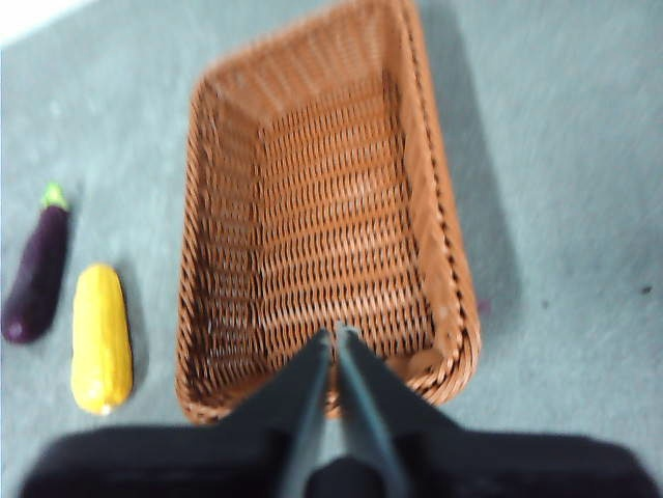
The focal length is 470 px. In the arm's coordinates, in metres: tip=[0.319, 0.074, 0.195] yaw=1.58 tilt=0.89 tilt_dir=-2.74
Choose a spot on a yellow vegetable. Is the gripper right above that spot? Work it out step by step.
Yellow vegetable: at (102, 376)
Where the gripper would land: (442, 391)
Offset right in the image ≈ -0.277 m
Offset up in the image ≈ 0.030 m
Image right, in the arm's axes = (cos(yaw), sin(yaw)) = (cos(1.58), sin(1.58)) = (-0.009, 1.000)
Image up, in the arm's axes = (-sin(yaw), cos(yaw)) = (-1.000, -0.009)
Move = offset right × image right + offset up × image up = -0.277 × (-0.009, 1.000) + 0.030 × (-1.000, -0.009) = (-0.028, -0.277) m
Target = tip + move = (0.319, 0.074) + (-0.028, -0.277) = (0.291, -0.203) m
Distance to move = √((-0.028)² + (-0.277)²) = 0.278 m
Lined up (within 0.02 m)? 0.278 ≥ 0.02, so no
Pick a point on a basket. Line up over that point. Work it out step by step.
Basket: at (321, 222)
Where the gripper would land: (442, 391)
Offset right in the image ≈ -0.093 m
Offset up in the image ≈ 0.135 m
Image right, in the arm's axes = (cos(yaw), sin(yaw)) = (cos(1.58), sin(1.58)) = (-0.009, 1.000)
Image up, in the arm's axes = (-sin(yaw), cos(yaw)) = (-1.000, -0.009)
Move = offset right × image right + offset up × image up = -0.093 × (-0.009, 1.000) + 0.135 × (-1.000, -0.009) = (-0.134, -0.094) m
Target = tip + move = (0.319, 0.074) + (-0.134, -0.094) = (0.185, -0.020) m
Distance to move = √((-0.134)² + (-0.094)²) = 0.164 m
Lined up before the move (within 0.02 m)? 0.164 ≥ 0.02, so no
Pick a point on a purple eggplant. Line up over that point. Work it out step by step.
Purple eggplant: at (28, 310)
Where the gripper would land: (442, 391)
Offset right in the image ≈ -0.392 m
Offset up in the image ≈ 0.097 m
Image right, in the arm's axes = (cos(yaw), sin(yaw)) = (cos(1.58), sin(1.58)) = (-0.009, 1.000)
Image up, in the arm's axes = (-sin(yaw), cos(yaw)) = (-1.000, -0.009)
Move = offset right × image right + offset up × image up = -0.392 × (-0.009, 1.000) + 0.097 × (-1.000, -0.009) = (-0.093, -0.393) m
Target = tip + move = (0.319, 0.074) + (-0.093, -0.393) = (0.226, -0.319) m
Distance to move = √((-0.093)² + (-0.393)²) = 0.404 m
Lined up before the move (within 0.02 m)? 0.404 ≥ 0.02, so no
